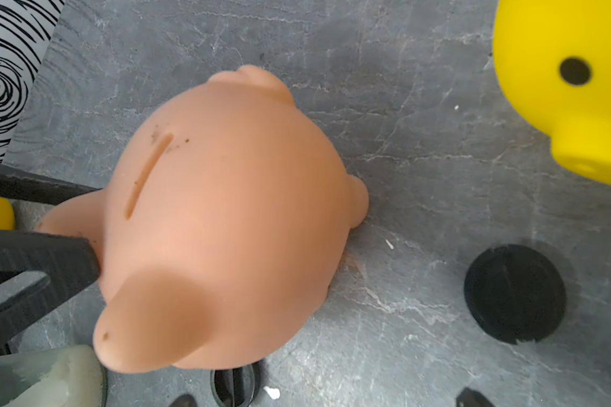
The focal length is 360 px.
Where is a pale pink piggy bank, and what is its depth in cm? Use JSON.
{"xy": [230, 205], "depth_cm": 11.9}
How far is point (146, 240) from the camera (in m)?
0.12
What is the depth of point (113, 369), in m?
0.10
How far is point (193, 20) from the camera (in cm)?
29.7
